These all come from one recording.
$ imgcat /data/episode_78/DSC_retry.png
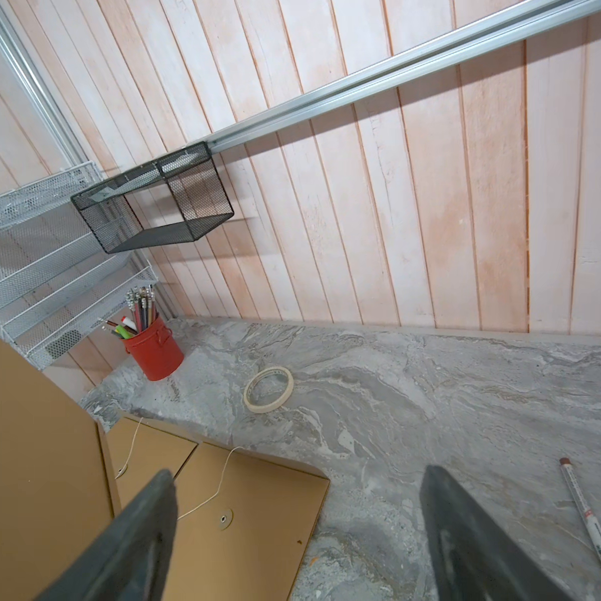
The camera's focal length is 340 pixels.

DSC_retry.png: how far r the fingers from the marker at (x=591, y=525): 13.6 in
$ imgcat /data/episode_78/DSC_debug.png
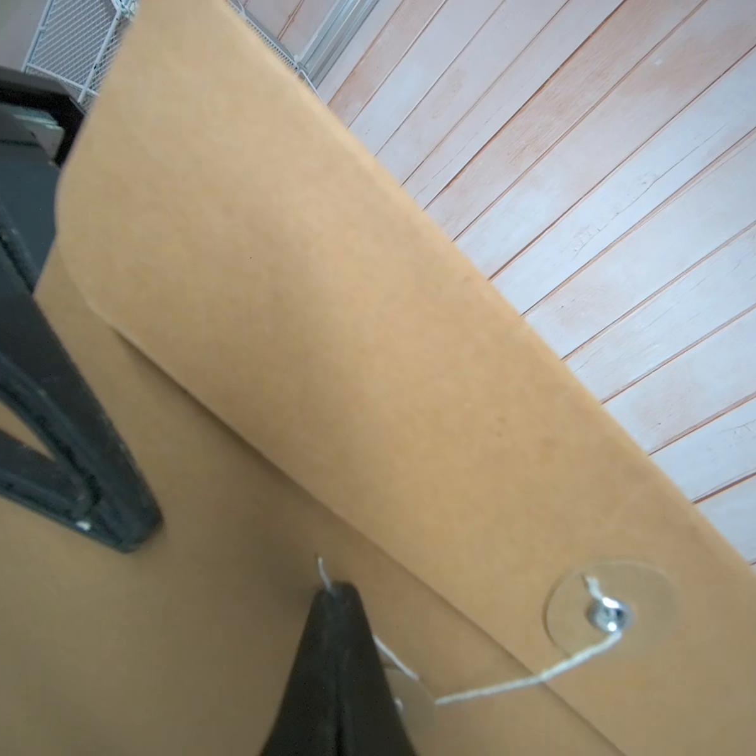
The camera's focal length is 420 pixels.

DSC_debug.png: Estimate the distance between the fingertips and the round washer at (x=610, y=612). 2.2 in
